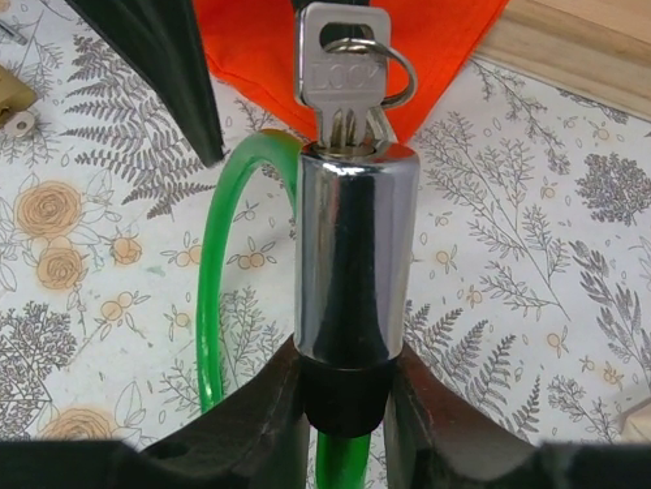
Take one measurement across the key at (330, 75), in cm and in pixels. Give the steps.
Physical size ≈ 1.5 cm
Edge pixels: (296, 73), (385, 79)
Size in the image = sqrt((385 - 296)^2 + (79 - 73)^2) = 89 px
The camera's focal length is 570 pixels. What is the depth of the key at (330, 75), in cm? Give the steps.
Depth = focal length * physical size / size in the image = 570 * 1.5 / 89 = 9.6 cm
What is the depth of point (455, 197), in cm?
38.8
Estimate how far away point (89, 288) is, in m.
0.338
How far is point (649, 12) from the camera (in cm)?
46.4
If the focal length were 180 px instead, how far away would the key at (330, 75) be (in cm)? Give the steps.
Depth = focal length * physical size / size in the image = 180 * 1.5 / 89 = 3.0 cm
